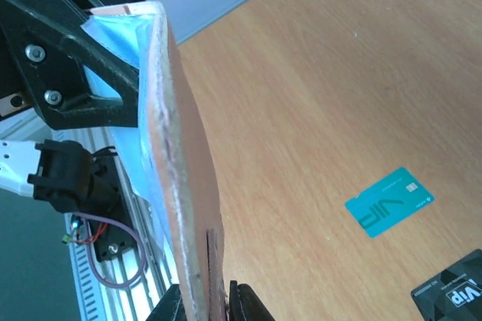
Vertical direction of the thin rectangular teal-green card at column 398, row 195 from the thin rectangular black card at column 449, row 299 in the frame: up
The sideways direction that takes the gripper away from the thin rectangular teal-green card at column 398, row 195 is left.
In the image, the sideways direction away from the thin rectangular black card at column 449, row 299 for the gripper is left.
